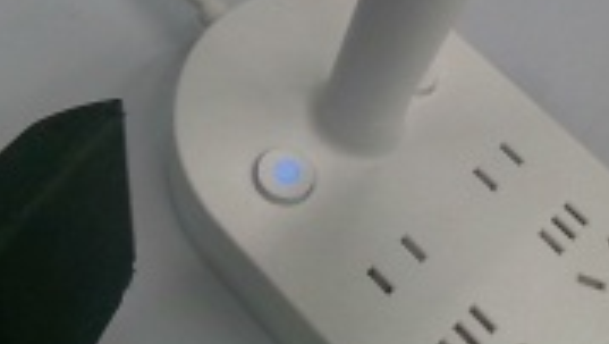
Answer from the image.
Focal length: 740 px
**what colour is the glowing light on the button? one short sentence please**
the light on the button is blue.

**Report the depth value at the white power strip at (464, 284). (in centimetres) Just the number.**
19.0

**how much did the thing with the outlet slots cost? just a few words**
can't tell from the photo

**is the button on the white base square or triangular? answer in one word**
round

